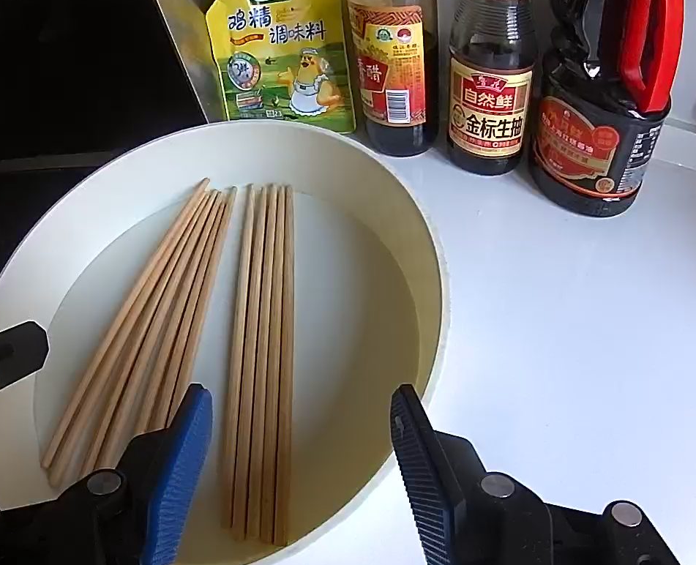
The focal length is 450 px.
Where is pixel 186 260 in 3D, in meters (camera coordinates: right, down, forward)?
(-0.110, -0.016, 0.294)

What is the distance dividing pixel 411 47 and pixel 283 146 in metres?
0.115

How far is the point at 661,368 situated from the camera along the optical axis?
9.47 inches

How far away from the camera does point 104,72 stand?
1.089 ft

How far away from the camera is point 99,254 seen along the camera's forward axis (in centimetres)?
31.3

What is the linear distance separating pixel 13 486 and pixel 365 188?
0.267 meters

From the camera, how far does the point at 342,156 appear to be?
0.272 m

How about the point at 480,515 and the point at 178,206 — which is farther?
the point at 178,206

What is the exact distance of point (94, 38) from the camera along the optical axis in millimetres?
301

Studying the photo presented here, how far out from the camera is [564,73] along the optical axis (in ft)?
0.822

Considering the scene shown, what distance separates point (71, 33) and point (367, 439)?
1.312ft

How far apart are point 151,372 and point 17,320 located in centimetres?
11.3

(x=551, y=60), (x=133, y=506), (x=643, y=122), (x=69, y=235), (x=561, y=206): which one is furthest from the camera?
(x=561, y=206)

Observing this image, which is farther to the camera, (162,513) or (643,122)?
(643,122)

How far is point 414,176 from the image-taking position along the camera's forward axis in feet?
1.166

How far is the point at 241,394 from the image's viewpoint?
23.7cm

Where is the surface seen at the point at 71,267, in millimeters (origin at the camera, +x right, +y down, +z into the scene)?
(-209, -13, 296)

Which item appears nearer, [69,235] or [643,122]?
[643,122]

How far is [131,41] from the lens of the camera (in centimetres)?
30.1

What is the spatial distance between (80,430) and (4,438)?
0.050m

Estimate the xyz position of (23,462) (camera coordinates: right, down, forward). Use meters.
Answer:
(-0.186, 0.106, 0.195)

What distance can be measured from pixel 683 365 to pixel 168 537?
0.313 metres

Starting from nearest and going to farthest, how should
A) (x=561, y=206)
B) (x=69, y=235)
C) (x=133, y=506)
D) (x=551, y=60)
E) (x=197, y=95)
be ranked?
(x=133, y=506), (x=551, y=60), (x=69, y=235), (x=561, y=206), (x=197, y=95)
